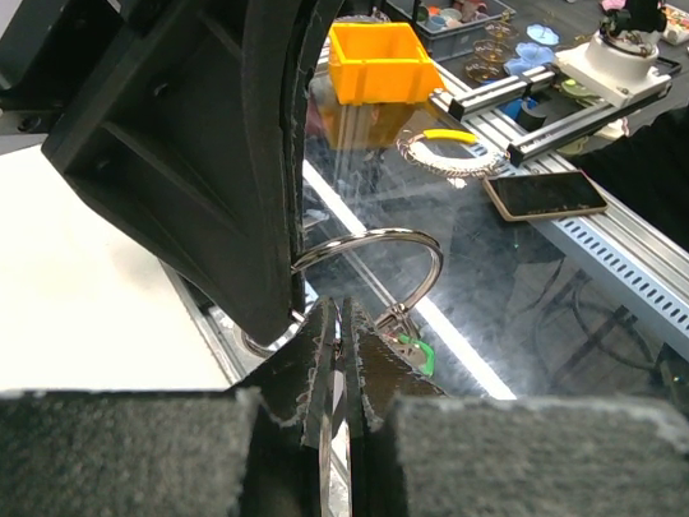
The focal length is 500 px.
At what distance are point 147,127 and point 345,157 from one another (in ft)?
1.90

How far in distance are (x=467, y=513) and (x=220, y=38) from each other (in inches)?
4.73

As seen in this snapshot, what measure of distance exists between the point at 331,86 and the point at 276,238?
2.370ft

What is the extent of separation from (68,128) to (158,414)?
125 millimetres

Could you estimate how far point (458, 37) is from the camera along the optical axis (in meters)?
2.40

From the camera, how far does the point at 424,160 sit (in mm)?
717

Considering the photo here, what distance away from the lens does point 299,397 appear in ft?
0.25

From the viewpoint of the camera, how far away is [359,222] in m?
0.63

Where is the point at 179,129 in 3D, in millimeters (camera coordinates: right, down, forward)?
(-47, -36, 140)

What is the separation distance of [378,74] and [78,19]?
2.220ft

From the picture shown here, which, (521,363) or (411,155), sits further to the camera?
(411,155)

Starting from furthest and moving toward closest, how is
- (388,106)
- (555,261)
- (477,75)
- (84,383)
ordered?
(477,75)
(388,106)
(555,261)
(84,383)

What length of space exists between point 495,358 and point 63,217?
1.689 feet

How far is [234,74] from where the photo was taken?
130mm

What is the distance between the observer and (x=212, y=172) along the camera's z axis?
0.14 m

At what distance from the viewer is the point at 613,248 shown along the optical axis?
2.101ft

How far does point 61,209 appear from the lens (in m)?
0.59

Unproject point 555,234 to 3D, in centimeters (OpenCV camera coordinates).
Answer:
(27.6, -3.2, 65.3)

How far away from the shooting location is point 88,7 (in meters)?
0.12

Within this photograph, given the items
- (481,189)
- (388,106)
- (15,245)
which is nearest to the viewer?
(15,245)

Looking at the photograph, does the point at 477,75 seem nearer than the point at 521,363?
No

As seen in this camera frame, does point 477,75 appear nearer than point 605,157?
No

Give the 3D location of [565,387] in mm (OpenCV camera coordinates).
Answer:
(228, 132, 516)
